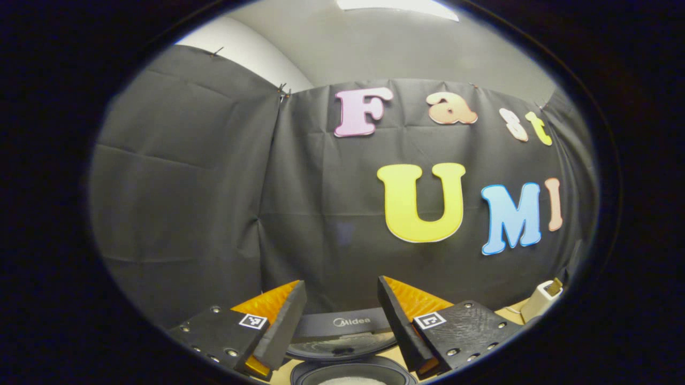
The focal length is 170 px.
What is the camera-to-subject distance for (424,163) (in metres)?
0.62

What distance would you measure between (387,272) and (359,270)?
0.356 ft

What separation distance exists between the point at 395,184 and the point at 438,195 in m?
0.18

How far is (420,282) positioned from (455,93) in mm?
1084

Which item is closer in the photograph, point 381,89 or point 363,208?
point 363,208

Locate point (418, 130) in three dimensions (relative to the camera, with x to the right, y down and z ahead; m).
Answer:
(0.340, -0.328, 0.665)

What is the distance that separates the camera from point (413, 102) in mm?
705

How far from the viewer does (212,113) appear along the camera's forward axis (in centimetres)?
52.1

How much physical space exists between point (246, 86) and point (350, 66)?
1997 millimetres

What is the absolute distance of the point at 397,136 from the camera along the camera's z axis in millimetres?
691

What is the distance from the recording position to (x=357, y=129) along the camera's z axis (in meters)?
0.75

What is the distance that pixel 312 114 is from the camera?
2.811 feet

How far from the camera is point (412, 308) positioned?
8.6cm

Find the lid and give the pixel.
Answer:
(342,329)

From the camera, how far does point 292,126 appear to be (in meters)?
0.86

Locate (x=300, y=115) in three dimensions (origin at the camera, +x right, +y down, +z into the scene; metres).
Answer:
(-0.244, -0.523, 0.876)
